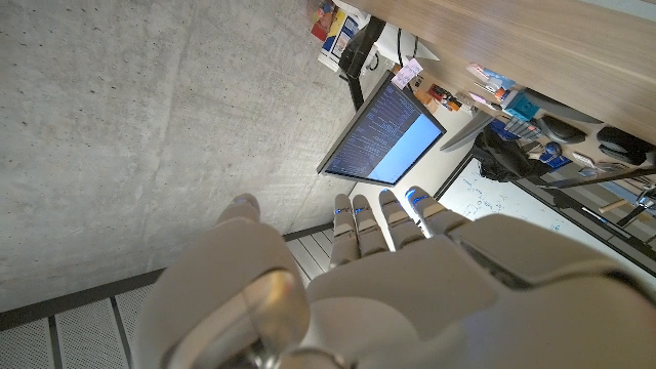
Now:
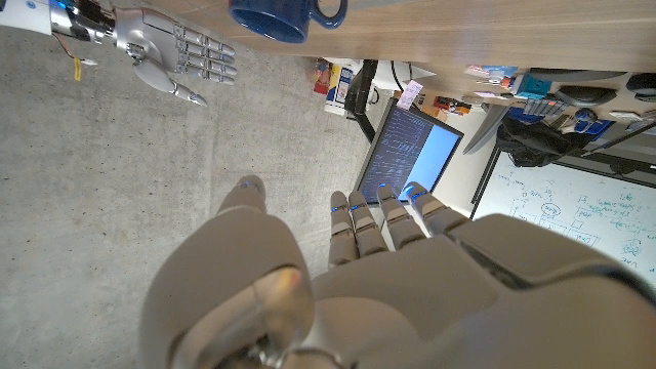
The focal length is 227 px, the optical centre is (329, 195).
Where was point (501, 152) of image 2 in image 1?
[473, 158]
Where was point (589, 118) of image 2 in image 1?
[555, 152]
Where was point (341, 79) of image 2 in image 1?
[344, 29]
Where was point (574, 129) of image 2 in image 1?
[539, 157]
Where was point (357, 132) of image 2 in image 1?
[346, 95]
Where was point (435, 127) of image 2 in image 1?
[422, 116]
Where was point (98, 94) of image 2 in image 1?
out of view
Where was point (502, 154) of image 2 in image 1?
[473, 160]
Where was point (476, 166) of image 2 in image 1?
[447, 164]
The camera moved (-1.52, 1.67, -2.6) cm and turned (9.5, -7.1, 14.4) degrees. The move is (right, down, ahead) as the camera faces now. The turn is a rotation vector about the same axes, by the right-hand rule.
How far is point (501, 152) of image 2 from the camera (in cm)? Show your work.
Match in image 1: (473, 158)
Lens distortion: small
Corrected for the turn = (473, 158) rotated by (-9.5, 7.1, -14.4) degrees = (501, 154)
Shift in y = 154 - 152 = 2 px, too small to triangulate
Depth by eye ≈ 165.0 cm
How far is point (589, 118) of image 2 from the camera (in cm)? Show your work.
Match in image 1: (555, 152)
Lens distortion: small
Corrected for the turn = (555, 152) rotated by (-9.5, 7.1, -14.4) degrees = (591, 123)
Shift in y = 123 - 118 = 5 px, too small to triangulate
Depth by eye ≈ 77.5 cm
